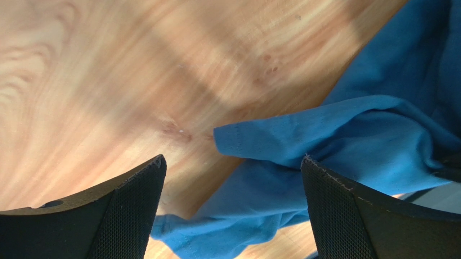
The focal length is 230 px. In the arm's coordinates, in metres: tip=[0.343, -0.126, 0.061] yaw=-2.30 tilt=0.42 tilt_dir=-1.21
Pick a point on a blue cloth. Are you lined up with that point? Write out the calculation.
Blue cloth: at (380, 131)
Going straight down, the gripper lands at: (224, 135)
Gap right in the picture ≈ 0.110 m
Gap up in the picture ≈ 0.009 m
Picture right, in the arm's axes = (cos(yaw), sin(yaw)) = (cos(-2.30), sin(-2.30)) = (-0.666, -0.746)
Picture up, in the arm's axes = (-sin(yaw), cos(yaw)) = (0.746, -0.666)
Move = gap right · picture right + gap up · picture up = 0.110 · (-0.666, -0.746) + 0.009 · (0.746, -0.666) = (-0.067, -0.088) m
New position = tip + move = (0.343, -0.126) + (-0.067, -0.088) = (0.276, -0.214) m
Distance to move = √((-0.067)² + (-0.088)²) = 0.111 m
Lined up (within 0.02 m)? 0.111 ≥ 0.02, so no
